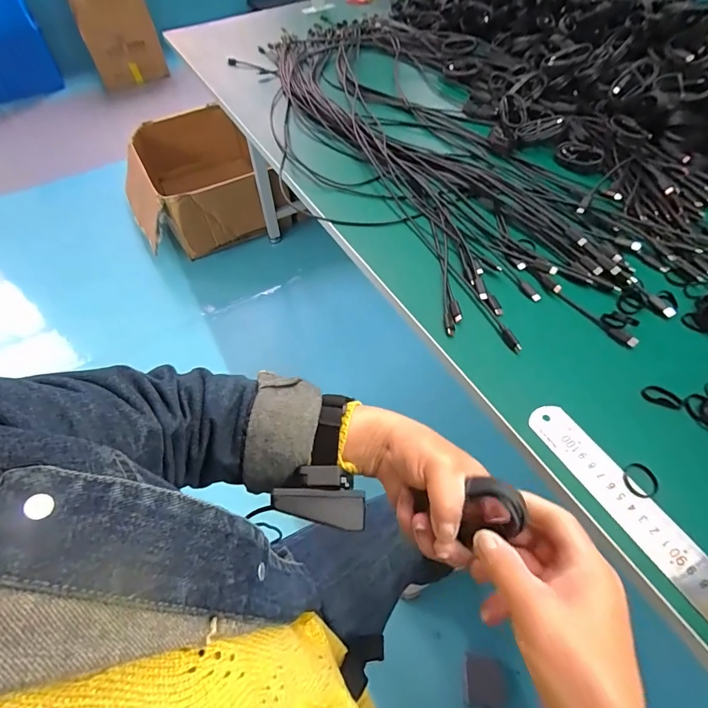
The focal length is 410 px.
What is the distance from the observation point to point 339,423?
0.323 m

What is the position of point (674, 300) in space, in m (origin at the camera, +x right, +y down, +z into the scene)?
(0.356, -0.060, 0.479)

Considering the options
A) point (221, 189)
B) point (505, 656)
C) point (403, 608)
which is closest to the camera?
point (505, 656)

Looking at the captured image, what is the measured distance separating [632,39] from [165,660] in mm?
990

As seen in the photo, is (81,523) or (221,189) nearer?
(81,523)

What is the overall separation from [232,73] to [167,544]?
119.2 cm

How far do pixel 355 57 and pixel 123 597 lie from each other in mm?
1171

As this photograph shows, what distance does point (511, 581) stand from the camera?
0.779 feet

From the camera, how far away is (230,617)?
17.2cm

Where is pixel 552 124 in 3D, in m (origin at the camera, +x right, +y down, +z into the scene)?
(0.317, -0.370, 0.671)

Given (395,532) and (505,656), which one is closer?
(395,532)

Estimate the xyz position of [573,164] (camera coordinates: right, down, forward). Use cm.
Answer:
(33.7, -29.4, 65.0)

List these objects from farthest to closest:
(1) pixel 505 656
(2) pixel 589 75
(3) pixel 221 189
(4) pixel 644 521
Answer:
(3) pixel 221 189, (1) pixel 505 656, (2) pixel 589 75, (4) pixel 644 521

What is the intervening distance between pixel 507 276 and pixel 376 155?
336 mm

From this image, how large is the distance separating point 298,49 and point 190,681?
1196 millimetres

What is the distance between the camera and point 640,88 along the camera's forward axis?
0.670 metres

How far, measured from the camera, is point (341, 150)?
29.00 inches

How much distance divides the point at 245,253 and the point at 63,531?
179.0 centimetres

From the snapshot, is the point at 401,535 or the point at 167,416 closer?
the point at 167,416

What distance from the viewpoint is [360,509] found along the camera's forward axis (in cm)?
30.5

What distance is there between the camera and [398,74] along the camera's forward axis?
93.5cm

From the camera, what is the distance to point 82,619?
5.09 inches

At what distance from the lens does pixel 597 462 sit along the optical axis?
1.214 feet
